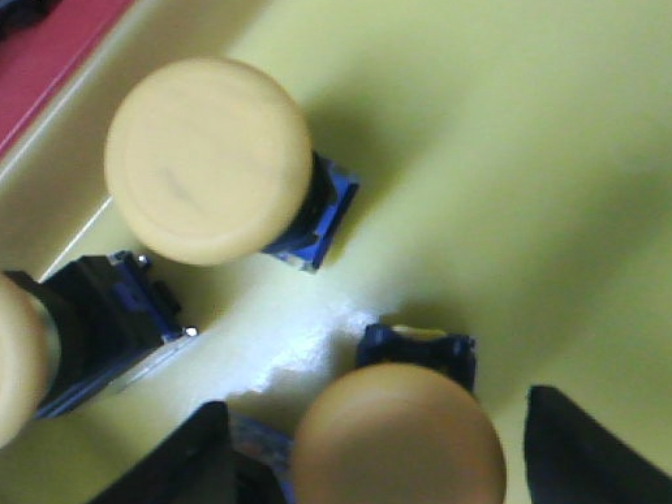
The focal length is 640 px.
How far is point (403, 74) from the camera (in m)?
0.191
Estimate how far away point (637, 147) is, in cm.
18.3
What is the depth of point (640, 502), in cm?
7.6
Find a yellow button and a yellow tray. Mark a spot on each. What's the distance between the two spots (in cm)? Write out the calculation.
Yellow button: pixel (210, 150), depth ≈ 12.0 cm
Yellow tray: pixel (565, 141), depth ≈ 18.5 cm
Difference across the image ≈ 8.7 cm
Depth difference = 18.5 - 12.0 = 6.5 cm
Distance = sqrt(difference across the image^2 + depth difference^2) = sqrt(8.7^2 + 6.5^2) = 10.9 cm
